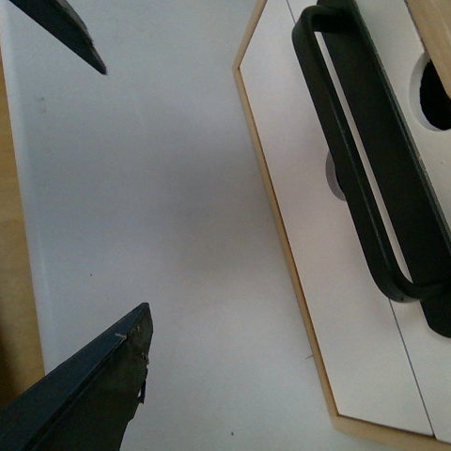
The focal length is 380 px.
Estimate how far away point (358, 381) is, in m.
0.26
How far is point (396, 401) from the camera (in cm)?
22.1
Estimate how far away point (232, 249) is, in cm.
31.8
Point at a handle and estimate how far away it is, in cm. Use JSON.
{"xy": [439, 284], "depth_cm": 16.7}
